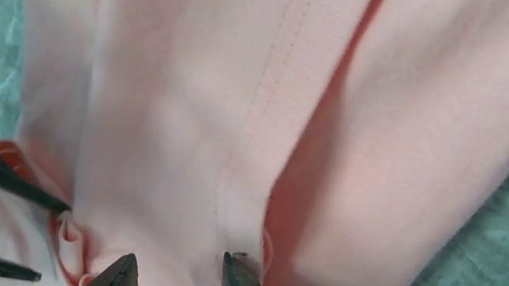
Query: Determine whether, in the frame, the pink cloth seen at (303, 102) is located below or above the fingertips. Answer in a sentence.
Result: In the frame, the pink cloth seen at (303, 102) is above the fingertips.
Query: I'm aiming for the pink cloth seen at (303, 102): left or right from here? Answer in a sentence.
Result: Compared with the jaws, the pink cloth seen at (303, 102) is off to the right.
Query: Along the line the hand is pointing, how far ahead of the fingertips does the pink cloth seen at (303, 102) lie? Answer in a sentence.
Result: Depth-wise, along the approach, the pink cloth seen at (303, 102) lies in front of the fingers by 0.020 m.
